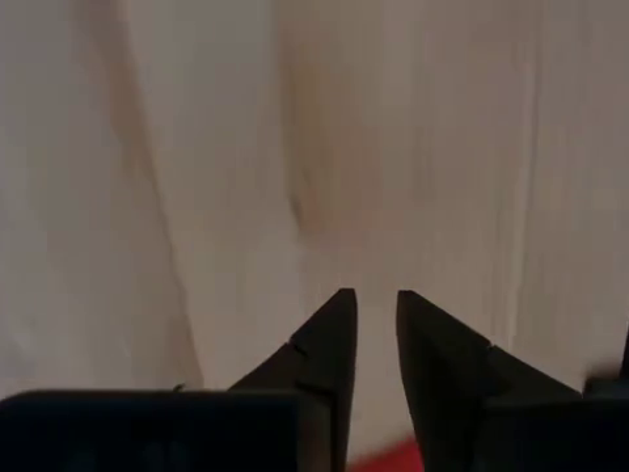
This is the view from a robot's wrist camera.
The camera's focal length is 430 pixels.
Of the spot at pixel x=87, y=26 and the spot at pixel x=568, y=352, the more remote from the camera is the spot at pixel x=568, y=352.
Between the spot at pixel x=535, y=282 and the spot at pixel x=127, y=74, the lens is nearest to the spot at pixel x=127, y=74.
The spot at pixel x=568, y=352 and the spot at pixel x=535, y=282 are 1.7 inches apart.
The spot at pixel x=76, y=325 lies at roughly 6.8 inches from the camera.
